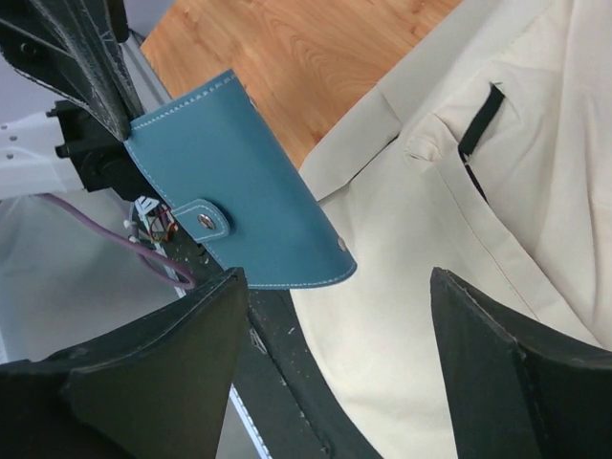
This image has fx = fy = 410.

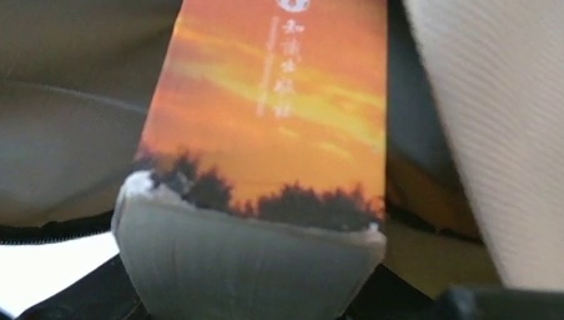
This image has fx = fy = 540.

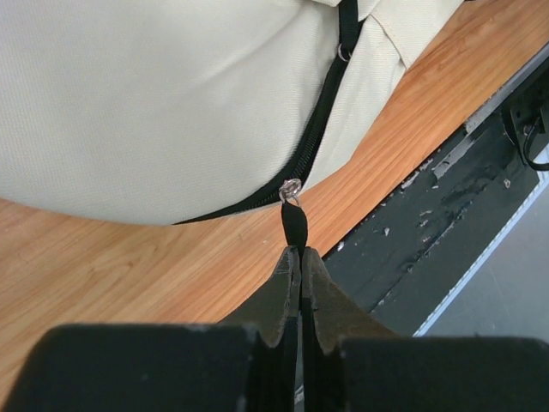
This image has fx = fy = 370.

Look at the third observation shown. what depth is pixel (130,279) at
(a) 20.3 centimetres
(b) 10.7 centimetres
a
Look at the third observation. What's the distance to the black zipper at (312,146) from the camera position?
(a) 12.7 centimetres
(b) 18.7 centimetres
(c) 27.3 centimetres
b
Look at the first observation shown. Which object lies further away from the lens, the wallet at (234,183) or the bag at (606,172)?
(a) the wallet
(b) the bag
b
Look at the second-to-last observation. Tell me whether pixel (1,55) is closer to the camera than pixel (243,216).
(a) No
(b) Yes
a
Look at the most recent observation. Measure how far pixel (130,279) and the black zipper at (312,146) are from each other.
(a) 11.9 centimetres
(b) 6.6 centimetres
a
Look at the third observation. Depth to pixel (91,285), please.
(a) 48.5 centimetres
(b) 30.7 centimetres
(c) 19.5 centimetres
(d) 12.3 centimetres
c
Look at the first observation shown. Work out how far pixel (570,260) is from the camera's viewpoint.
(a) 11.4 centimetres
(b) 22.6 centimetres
b
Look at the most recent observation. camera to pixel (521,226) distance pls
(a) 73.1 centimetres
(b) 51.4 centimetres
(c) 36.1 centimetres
c
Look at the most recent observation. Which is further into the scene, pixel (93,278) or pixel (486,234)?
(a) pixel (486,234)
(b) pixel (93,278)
a
